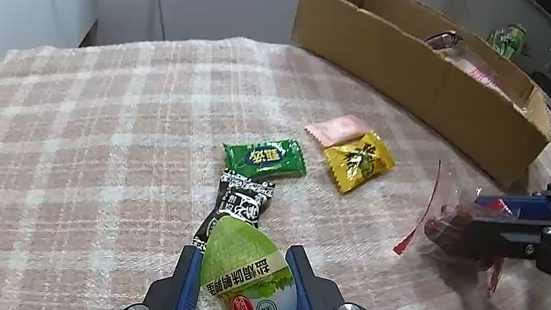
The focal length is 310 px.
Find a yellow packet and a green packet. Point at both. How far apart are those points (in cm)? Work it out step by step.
Yellow packet: at (358, 160), depth ~ 17.3 cm
Green packet: at (264, 160), depth ~ 16.9 cm
Difference across the image ~ 5.7 cm
Depth difference = 17.3 - 16.9 = 0.4 cm
Straight-line distance = sqrt(difference across the image**2 + depth difference**2) = sqrt(5.7**2 + 0.4**2) = 5.7 cm
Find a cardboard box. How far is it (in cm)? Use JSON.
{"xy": [363, 26], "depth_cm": 21.1}
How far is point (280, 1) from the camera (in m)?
0.597
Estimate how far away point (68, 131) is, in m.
0.171
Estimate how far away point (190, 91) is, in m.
0.207
